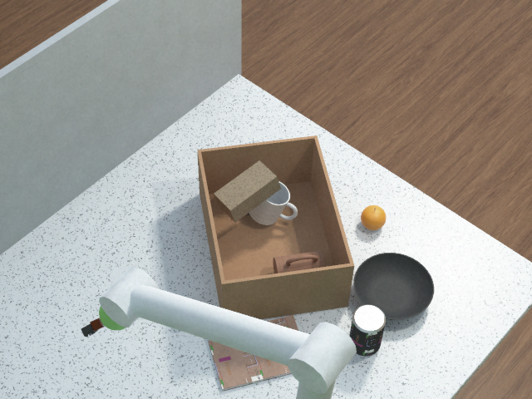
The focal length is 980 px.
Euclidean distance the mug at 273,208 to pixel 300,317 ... 0.28 m.
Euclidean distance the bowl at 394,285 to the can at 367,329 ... 0.23 m.
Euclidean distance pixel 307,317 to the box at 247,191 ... 0.33 m.
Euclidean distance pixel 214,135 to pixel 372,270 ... 0.60 m.
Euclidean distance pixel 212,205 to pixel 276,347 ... 1.03 m.
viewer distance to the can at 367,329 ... 2.15 m.
